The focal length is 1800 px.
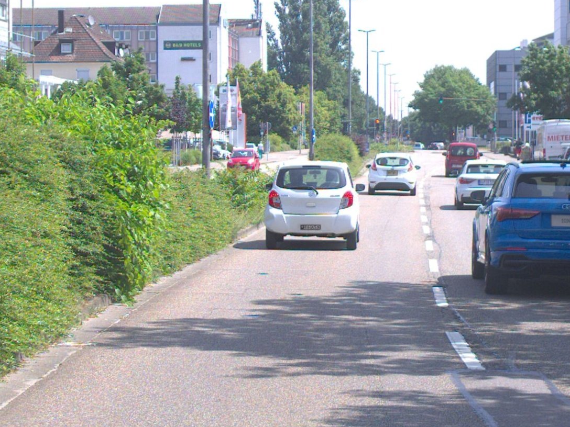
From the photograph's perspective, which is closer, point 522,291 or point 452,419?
point 452,419

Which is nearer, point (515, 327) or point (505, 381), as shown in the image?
point (505, 381)

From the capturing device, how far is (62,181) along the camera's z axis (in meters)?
14.8

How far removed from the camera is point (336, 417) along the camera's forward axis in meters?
11.3

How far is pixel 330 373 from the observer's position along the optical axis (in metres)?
13.6

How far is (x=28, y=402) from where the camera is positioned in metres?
11.8

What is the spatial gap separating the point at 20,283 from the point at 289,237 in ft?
60.6

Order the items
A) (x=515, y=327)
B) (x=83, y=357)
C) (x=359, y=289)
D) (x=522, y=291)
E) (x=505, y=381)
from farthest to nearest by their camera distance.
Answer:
(x=359, y=289) > (x=522, y=291) > (x=515, y=327) > (x=83, y=357) > (x=505, y=381)

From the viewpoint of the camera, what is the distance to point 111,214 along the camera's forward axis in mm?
18461

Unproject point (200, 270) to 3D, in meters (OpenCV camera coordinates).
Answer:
(-1.20, 0.80, 25.36)

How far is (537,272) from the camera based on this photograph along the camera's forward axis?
20.1m

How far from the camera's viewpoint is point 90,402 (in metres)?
11.8

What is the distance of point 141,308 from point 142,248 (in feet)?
2.31

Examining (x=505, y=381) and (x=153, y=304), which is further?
(x=153, y=304)

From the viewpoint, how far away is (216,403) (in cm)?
1183

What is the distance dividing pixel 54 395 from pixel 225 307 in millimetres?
7392

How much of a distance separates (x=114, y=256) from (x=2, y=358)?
6.48m

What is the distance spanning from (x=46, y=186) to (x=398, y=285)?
9.34 m

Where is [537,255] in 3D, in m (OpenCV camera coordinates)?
(2.83, 0.47, 20.13)

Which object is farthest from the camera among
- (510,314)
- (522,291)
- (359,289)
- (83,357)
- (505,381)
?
(359,289)

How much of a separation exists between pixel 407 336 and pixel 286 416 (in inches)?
215

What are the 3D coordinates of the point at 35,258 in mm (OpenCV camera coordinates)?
(-1802, 326, 12955)

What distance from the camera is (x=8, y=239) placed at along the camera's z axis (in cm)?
1220
